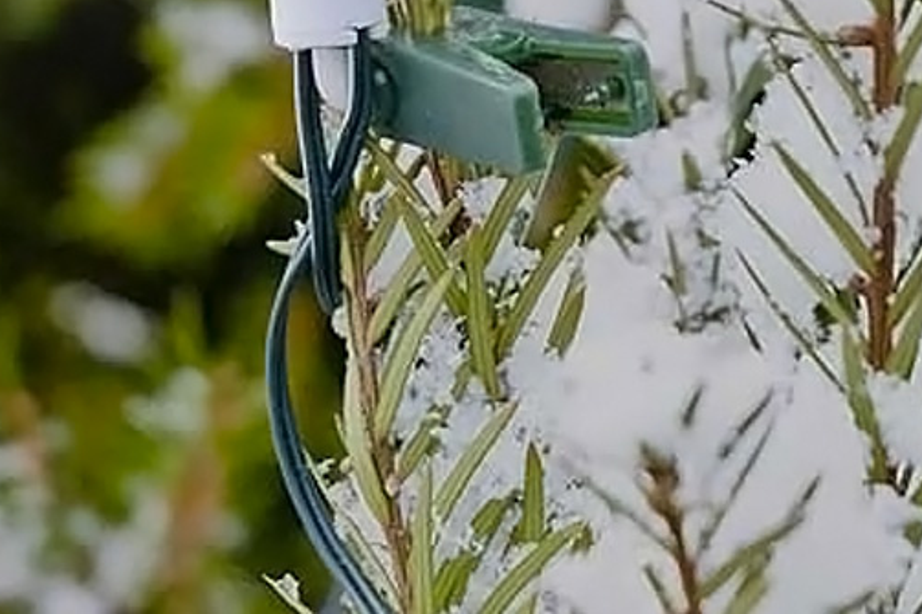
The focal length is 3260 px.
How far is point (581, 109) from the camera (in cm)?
52.2
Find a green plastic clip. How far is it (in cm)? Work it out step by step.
Position in the image: (508, 87)
Endpoints: (376, 90), (651, 87)
Size in pixels = √((651 − 376)² + (90 − 87)²) = 275 px
Physical size ≈ 4.3 cm
Distance = focal length × physical size / size in pixels = 3260 × 4.3 / 275 = 51.0 cm
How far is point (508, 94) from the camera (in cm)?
49.4
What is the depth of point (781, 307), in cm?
56.5
